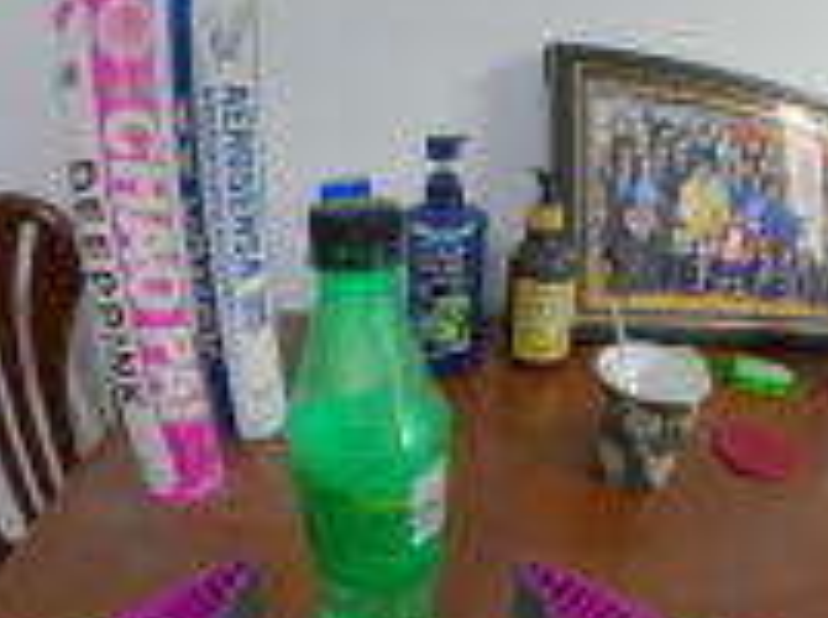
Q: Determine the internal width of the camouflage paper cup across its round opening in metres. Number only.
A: 0.084
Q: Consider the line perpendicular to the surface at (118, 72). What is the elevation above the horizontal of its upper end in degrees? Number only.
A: 1
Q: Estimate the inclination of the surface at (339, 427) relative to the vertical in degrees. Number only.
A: 23
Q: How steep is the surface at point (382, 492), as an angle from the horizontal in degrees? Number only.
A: 84
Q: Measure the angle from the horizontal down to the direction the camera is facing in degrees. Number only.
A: 22
